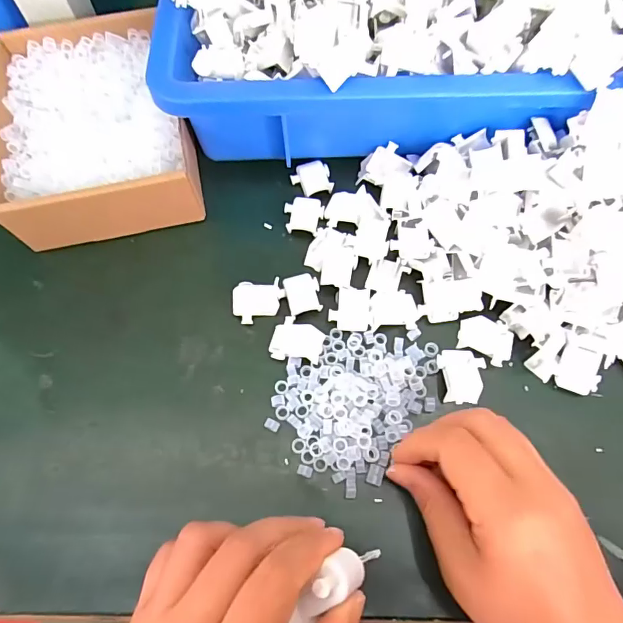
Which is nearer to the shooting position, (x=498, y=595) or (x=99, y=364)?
(x=498, y=595)

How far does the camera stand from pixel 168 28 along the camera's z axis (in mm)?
305

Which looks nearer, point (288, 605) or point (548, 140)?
point (288, 605)

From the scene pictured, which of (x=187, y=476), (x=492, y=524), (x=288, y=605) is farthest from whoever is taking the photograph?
(x=187, y=476)

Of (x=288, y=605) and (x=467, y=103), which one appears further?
(x=467, y=103)

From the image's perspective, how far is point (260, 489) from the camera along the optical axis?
27.1cm

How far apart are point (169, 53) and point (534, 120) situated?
246 mm

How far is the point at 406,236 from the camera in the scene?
0.319m

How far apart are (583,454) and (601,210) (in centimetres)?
15.1

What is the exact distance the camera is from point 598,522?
0.867ft

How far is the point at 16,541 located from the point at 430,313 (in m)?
0.283

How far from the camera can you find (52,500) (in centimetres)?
26.8

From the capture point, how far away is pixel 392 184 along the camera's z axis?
335mm

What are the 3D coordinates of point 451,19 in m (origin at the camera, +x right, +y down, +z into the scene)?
(0.091, -0.189, 0.296)

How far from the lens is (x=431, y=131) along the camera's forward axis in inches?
13.13

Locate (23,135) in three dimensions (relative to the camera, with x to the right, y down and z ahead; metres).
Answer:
(-0.212, -0.130, 0.337)

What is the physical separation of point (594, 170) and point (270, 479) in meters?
0.274

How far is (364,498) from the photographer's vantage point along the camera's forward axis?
268mm

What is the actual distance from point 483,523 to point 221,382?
17.0 centimetres

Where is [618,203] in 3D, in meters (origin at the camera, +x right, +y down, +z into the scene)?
(0.191, -0.067, 0.285)

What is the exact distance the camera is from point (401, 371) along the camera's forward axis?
28.6 centimetres

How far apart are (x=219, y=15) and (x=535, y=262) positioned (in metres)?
0.269

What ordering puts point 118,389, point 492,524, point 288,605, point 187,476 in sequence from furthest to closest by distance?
point 118,389 > point 187,476 > point 492,524 > point 288,605
